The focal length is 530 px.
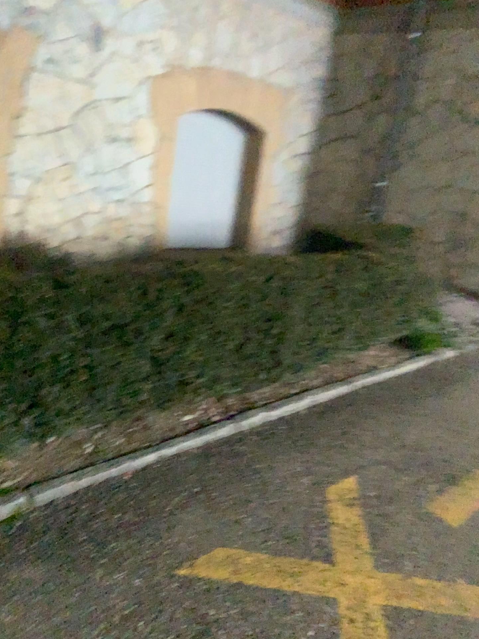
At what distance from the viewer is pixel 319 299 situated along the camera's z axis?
114 inches

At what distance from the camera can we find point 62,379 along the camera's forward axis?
2006mm

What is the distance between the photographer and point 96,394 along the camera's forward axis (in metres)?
2.11

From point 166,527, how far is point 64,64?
416cm

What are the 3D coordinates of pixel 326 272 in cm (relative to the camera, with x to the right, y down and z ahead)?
(49, -26, 293)

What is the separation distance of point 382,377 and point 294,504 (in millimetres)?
1576

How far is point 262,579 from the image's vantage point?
72.0 inches

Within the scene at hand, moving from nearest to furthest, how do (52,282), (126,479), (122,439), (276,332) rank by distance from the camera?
1. (52,282)
2. (126,479)
3. (122,439)
4. (276,332)

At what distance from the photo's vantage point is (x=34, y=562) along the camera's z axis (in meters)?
1.77

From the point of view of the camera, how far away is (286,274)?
272 centimetres

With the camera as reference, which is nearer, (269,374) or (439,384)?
(269,374)

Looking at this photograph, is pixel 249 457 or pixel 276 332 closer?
pixel 249 457

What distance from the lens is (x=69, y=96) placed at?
4.67 meters

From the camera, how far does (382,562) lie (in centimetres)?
199

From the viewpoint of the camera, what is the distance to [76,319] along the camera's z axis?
200cm

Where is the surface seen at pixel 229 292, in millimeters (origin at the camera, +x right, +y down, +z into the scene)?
(-47, -129, 2500)

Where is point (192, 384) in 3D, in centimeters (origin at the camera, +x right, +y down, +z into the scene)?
(-22, 30, 243)

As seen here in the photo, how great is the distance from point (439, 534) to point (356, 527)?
1.12ft

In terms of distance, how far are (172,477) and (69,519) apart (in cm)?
46

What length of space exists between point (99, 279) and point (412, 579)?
5.37 feet

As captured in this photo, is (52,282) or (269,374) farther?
(269,374)

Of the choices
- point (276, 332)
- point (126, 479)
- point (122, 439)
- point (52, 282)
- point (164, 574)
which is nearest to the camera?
point (164, 574)

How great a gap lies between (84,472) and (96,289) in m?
0.76
